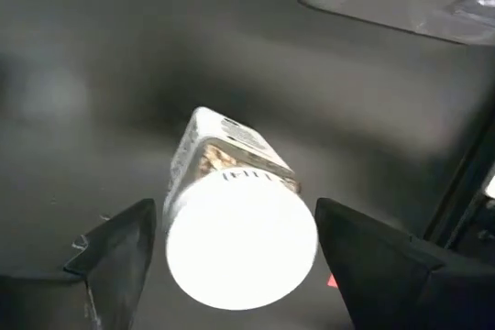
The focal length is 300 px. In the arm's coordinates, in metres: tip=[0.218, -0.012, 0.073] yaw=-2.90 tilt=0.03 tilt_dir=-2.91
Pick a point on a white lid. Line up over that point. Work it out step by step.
White lid: pixel (244, 234)
Going straight down, the gripper lands at: (245, 214)
Error right in the picture ≈ -0.002 m
Error up in the picture ≈ 0.004 m
Picture right, in the arm's axes = (cos(yaw), sin(yaw)) = (cos(-2.90), sin(-2.90)) = (-0.971, -0.239)
Picture up, in the arm's axes = (-sin(yaw), cos(yaw)) = (0.239, -0.971)
Move = error right * picture right + error up * picture up = -0.002 * (-0.971, -0.239) + 0.004 * (0.239, -0.971) = (0.003, -0.003) m
Goal = tip + move = (0.218, -0.012) + (0.003, -0.003) = (0.221, -0.015) m
Distance to move = sqrt(0.003^2 + (-0.003)^2) = 0.004 m
Lined up already (within 0.02 m)? 0.004 < 0.02, so yes
